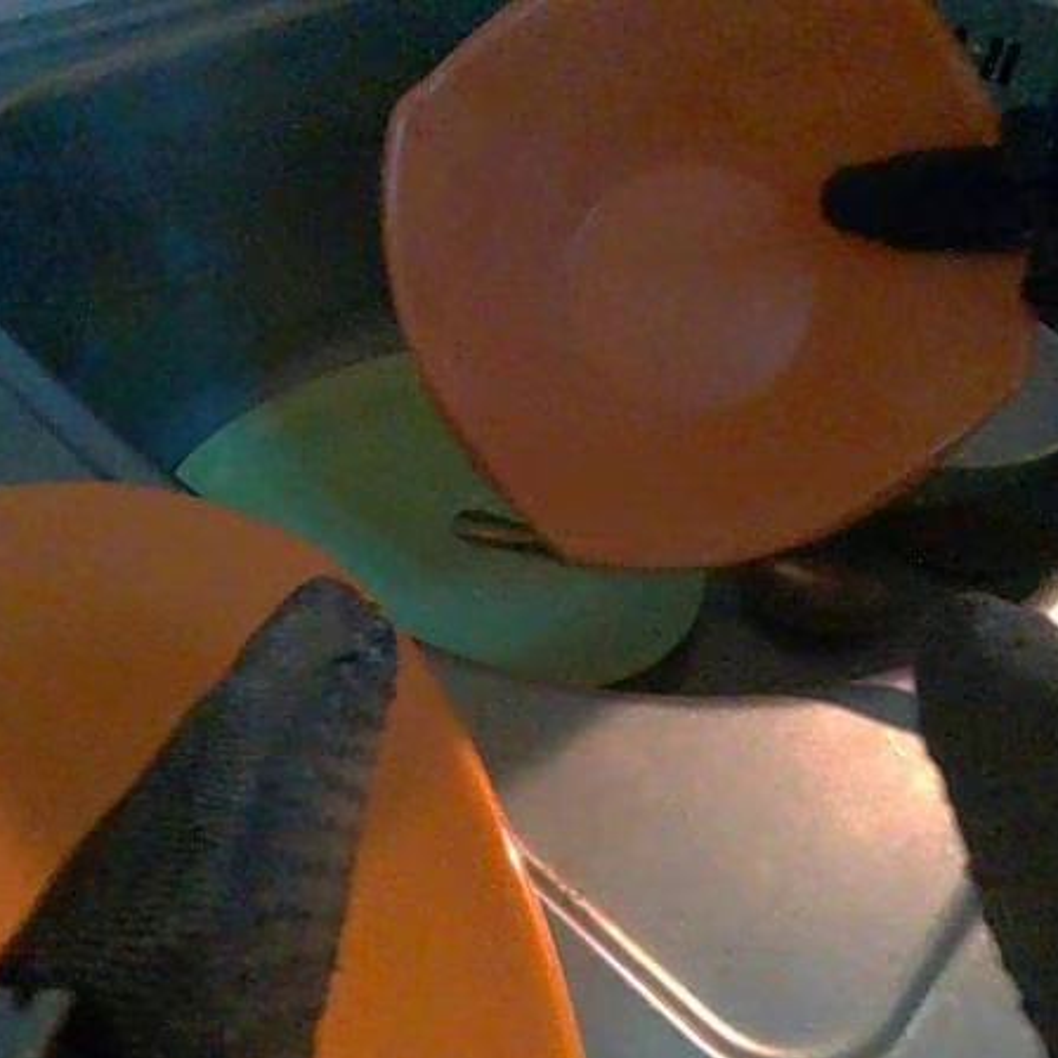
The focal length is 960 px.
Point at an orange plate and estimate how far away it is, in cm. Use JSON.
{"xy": [693, 376], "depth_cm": 32.9}
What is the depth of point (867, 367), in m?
0.31
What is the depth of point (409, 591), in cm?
35.4
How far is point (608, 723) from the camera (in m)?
0.17
